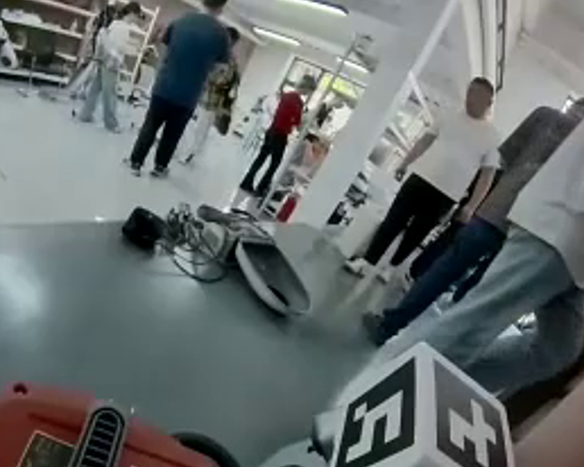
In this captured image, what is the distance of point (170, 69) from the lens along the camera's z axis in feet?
9.914

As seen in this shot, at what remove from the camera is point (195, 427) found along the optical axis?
2.465 ft

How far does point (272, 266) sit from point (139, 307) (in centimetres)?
85.6

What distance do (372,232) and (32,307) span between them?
2.801 meters

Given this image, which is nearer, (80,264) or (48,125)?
(80,264)

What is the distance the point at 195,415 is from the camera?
0.784 metres

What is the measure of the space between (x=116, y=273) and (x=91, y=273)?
0.329 feet

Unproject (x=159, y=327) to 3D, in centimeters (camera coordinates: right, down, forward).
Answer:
(-41.1, 29.1, 100.2)

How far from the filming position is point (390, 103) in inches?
120.62

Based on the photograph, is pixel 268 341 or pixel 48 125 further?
pixel 48 125

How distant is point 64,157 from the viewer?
2615 mm

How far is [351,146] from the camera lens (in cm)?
322.6

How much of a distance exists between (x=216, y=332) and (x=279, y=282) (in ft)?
2.072

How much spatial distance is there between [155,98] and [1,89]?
3.098 metres

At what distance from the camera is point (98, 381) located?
0.689 meters

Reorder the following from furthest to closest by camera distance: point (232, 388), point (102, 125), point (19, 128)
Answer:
1. point (102, 125)
2. point (19, 128)
3. point (232, 388)

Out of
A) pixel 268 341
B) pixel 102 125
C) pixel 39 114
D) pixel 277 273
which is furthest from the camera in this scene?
pixel 102 125

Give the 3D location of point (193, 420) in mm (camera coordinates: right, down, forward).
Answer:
(-232, 476, 766)

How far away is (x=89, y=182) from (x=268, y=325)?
194.5 centimetres

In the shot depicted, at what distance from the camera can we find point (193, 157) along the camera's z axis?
184.24 inches

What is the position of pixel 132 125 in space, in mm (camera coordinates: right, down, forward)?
(-2162, -1653, 4656)

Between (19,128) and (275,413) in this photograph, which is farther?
(19,128)

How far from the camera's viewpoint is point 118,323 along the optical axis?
2.989 feet
